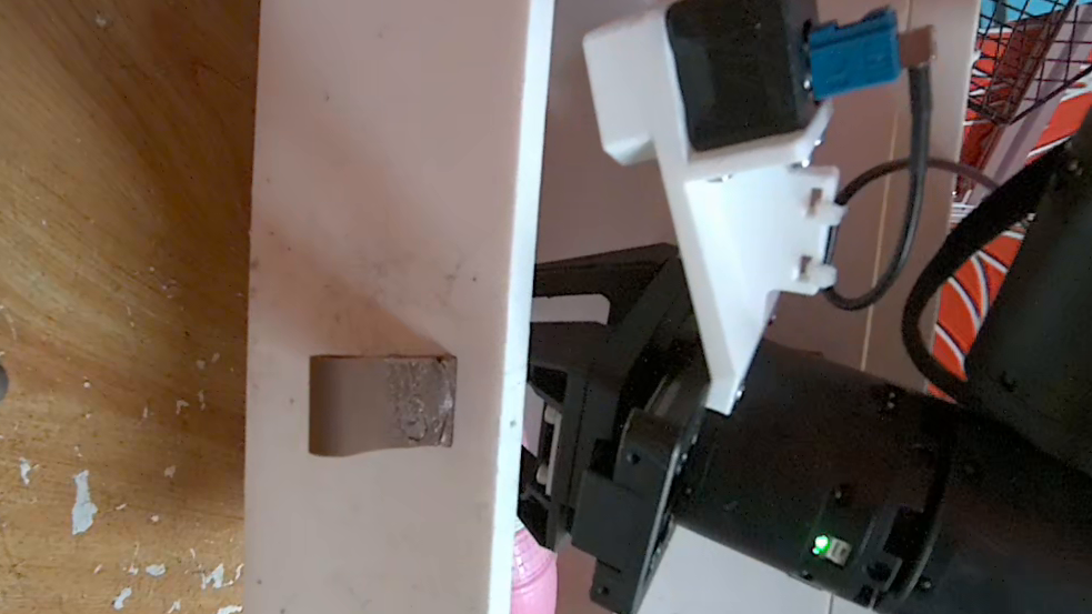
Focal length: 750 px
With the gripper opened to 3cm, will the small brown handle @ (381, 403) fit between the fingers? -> Yes.
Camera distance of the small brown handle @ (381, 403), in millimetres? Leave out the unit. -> 159
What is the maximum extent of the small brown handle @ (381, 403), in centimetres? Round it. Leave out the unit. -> 3
